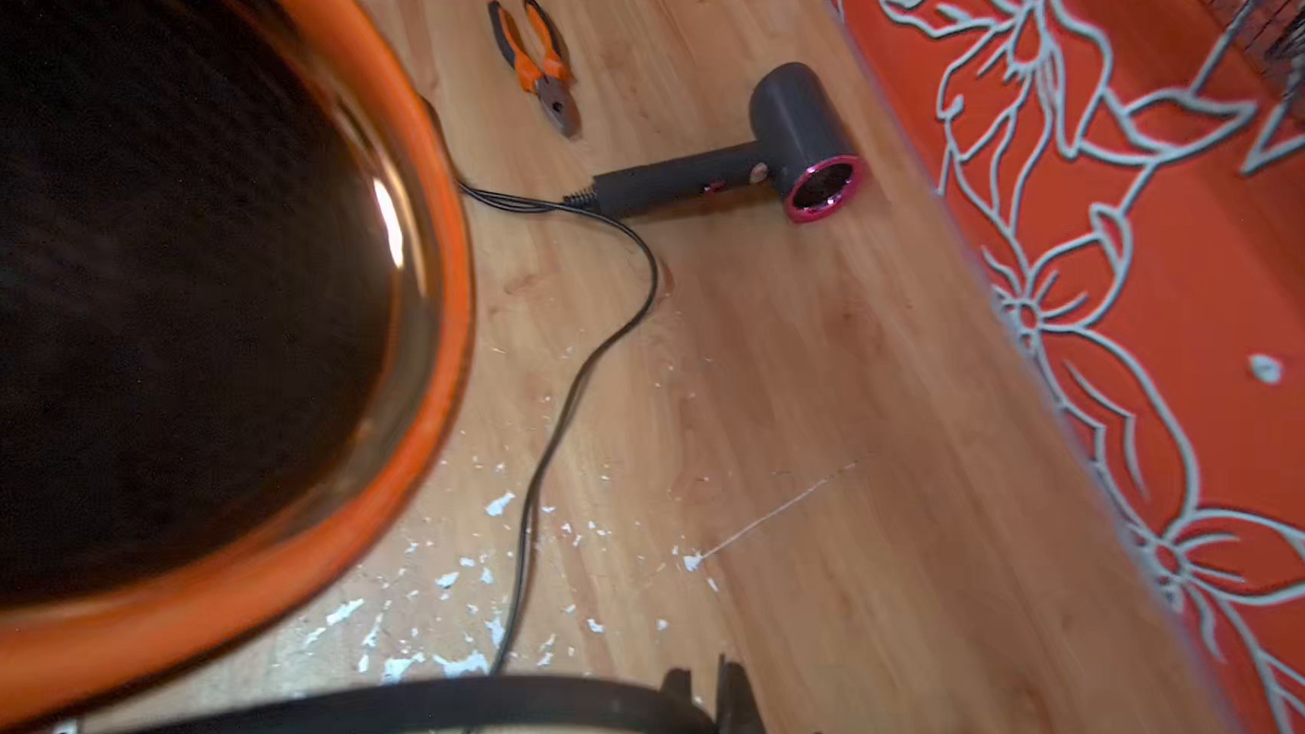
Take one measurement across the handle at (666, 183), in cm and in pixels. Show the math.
Actual span ≈ 15.0 cm
Edges: (595, 199), (763, 162)
Span in pixels = √((763 - 595)² + (199 - 162)²) = 172 px
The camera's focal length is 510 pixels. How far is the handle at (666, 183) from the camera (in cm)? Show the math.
Distance from the camera = focal length · actual span / span in pixels = 510 · 15.0 / 172 = 44.5 cm
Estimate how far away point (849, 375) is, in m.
0.446
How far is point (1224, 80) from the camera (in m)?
0.339
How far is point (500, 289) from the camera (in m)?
0.411
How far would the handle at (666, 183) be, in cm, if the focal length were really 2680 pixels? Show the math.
Distance from the camera = focal length · actual span / span in pixels = 2680 · 15.0 / 172 = 233.7 cm
